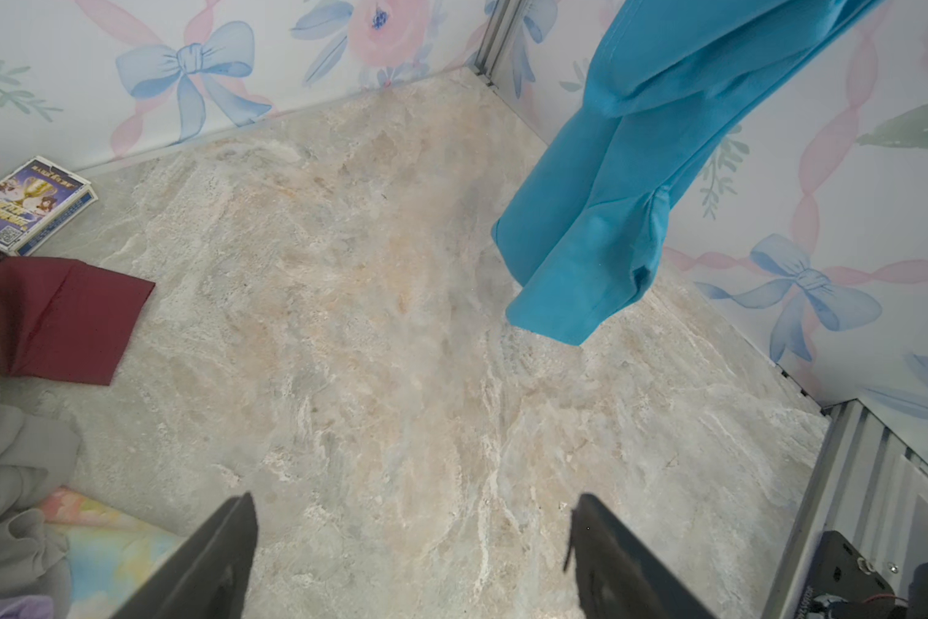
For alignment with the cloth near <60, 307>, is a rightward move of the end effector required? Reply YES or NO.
NO
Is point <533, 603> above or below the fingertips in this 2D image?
below
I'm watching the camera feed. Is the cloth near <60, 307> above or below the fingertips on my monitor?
above
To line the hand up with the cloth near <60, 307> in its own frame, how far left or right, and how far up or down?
292 mm left, 86 mm down
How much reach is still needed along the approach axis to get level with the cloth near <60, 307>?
241 mm
